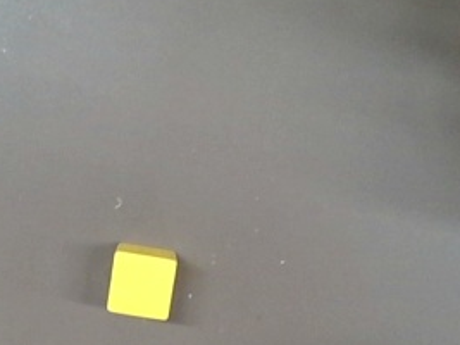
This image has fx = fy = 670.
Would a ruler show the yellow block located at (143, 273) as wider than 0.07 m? no
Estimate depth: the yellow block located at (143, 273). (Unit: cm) The camera is 54.2 cm from the yellow block located at (143, 273).
